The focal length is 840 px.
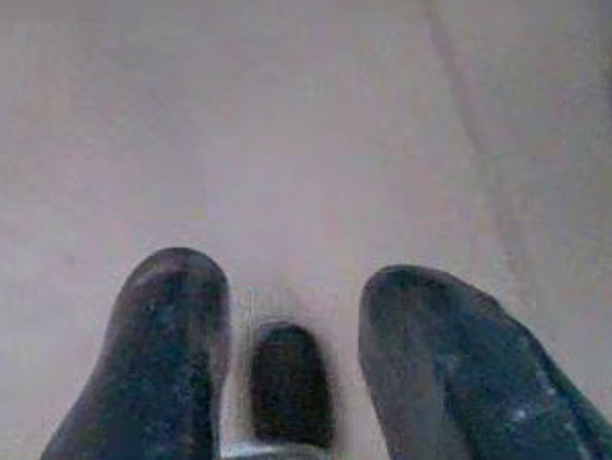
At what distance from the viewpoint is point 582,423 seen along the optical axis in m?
0.068

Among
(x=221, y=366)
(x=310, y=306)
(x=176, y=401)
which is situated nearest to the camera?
(x=176, y=401)

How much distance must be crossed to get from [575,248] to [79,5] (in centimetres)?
44.3

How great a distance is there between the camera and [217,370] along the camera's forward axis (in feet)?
0.282

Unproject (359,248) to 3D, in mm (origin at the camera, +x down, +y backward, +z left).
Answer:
(14, -662, -40)

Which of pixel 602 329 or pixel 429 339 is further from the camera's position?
pixel 602 329

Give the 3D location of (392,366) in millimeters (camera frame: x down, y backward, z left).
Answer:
(14, -90, -9)

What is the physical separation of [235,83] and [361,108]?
0.338 feet

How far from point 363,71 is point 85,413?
629mm

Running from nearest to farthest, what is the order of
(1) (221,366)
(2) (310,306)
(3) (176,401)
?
(3) (176,401) < (1) (221,366) < (2) (310,306)

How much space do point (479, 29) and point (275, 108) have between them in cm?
17.4

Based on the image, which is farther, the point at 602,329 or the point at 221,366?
the point at 602,329

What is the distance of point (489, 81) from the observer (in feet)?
2.232

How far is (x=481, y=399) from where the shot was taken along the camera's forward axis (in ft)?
0.231

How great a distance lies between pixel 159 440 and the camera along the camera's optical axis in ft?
0.211

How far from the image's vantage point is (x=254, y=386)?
633 mm

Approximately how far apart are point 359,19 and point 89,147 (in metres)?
0.242

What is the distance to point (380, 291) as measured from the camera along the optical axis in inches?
3.80

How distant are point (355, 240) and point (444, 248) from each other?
0.069 metres

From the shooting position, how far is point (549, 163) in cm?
67.6

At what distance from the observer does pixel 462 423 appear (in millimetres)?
70

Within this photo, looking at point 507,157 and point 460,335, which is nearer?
point 460,335

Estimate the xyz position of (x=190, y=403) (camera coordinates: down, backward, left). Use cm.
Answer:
(1.5, -7.0, 1.0)
